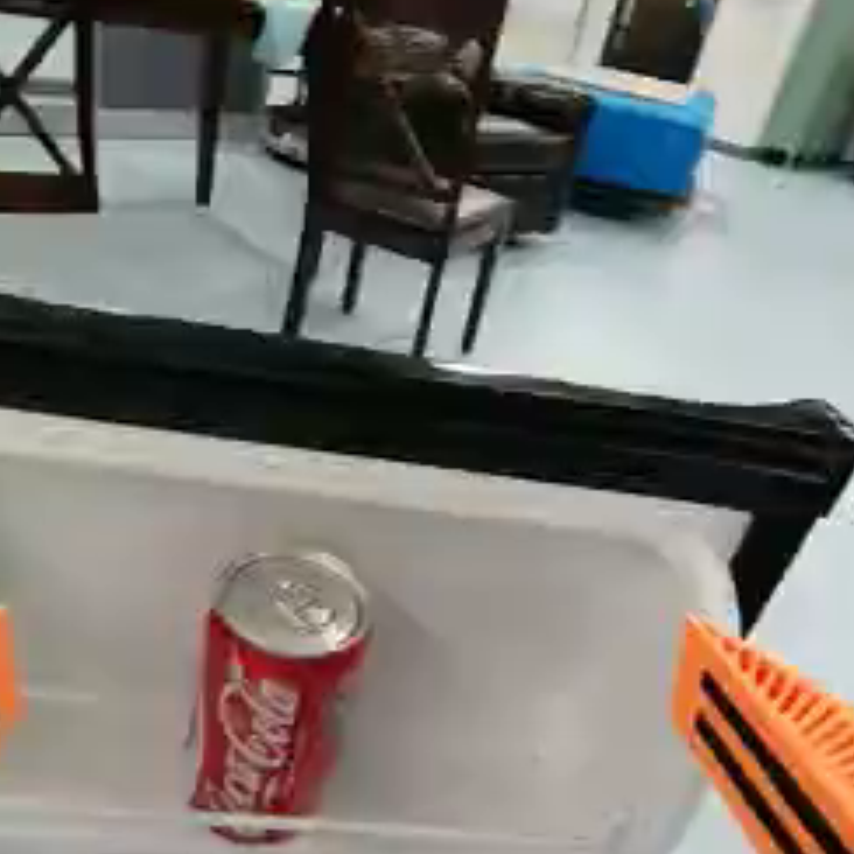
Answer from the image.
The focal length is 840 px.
breadth of the shiny red can = 4.7 cm
the shiny red can measured length = 9.3 cm
